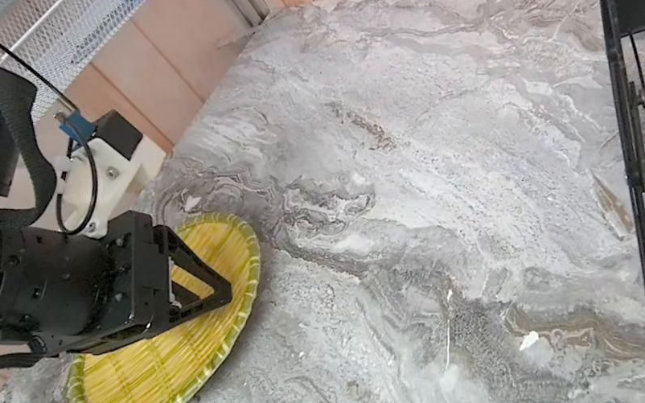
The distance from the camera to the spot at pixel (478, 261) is 335 millimeters.
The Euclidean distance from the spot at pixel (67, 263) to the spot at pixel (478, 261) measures 239 millimeters.
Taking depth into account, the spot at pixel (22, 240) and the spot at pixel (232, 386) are 156 millimeters apart.
